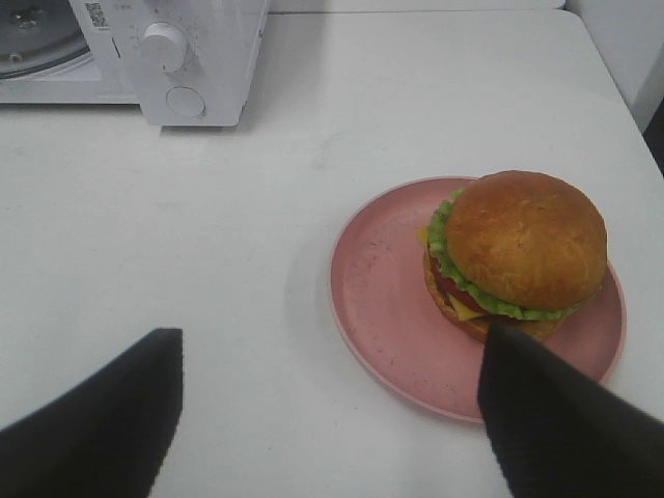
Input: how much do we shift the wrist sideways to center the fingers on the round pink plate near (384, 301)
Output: 4.5 centimeters right.
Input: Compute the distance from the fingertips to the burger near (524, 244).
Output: 22.3 centimeters.
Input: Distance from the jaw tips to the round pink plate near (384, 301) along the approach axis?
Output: 24.5 centimeters.
